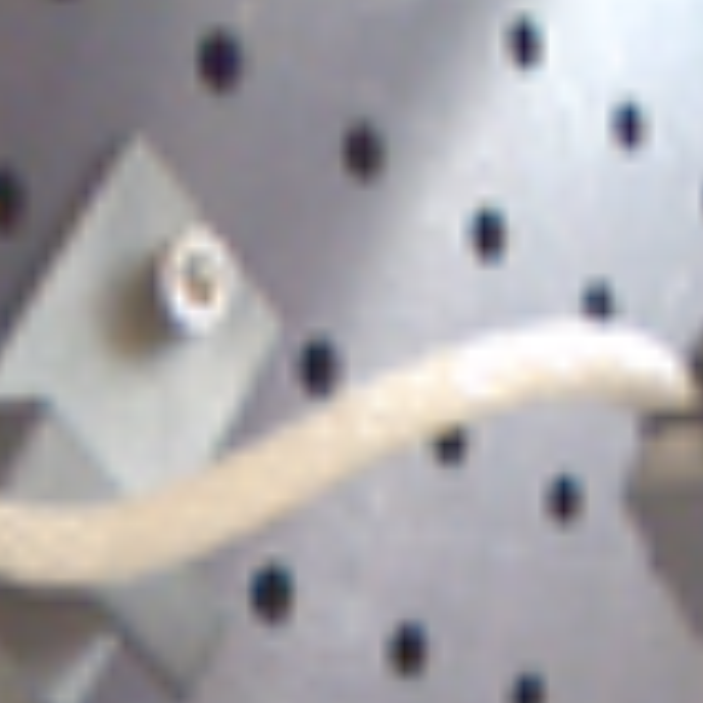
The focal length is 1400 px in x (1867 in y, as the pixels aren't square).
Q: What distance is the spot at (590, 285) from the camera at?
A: Approximately 22.7 cm.
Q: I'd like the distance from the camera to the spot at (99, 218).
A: Approximately 17.3 cm.
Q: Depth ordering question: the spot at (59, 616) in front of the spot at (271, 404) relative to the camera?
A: Yep.
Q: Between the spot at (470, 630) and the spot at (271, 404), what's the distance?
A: Approximately 4.4 cm.
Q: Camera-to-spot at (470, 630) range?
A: Approximately 21.1 cm.
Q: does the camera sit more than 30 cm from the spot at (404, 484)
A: Nope.
